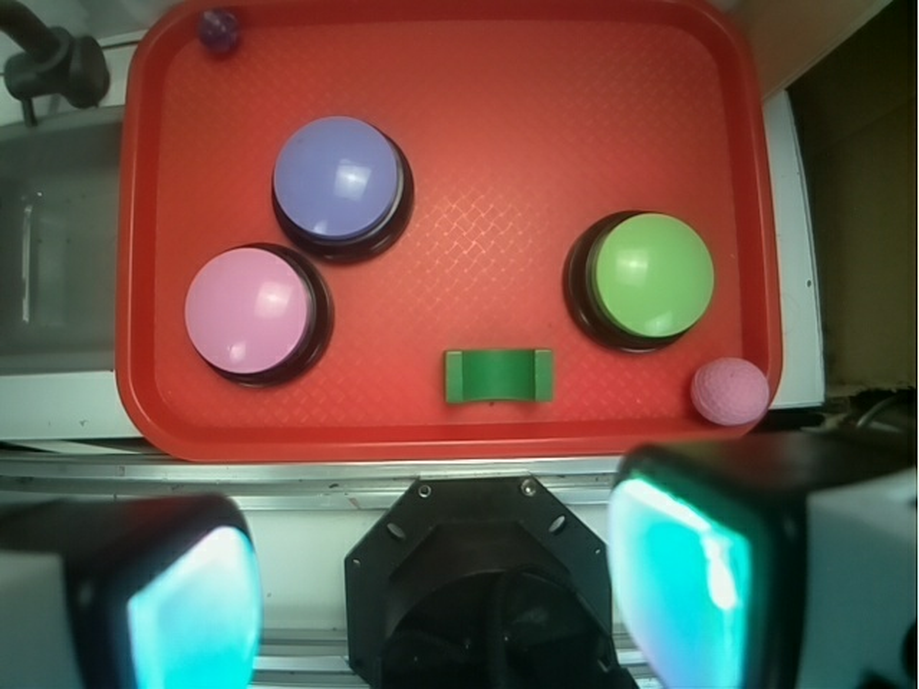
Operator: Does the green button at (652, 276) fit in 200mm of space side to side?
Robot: Yes
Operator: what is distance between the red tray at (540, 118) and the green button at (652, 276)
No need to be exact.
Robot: Estimated: 126mm.
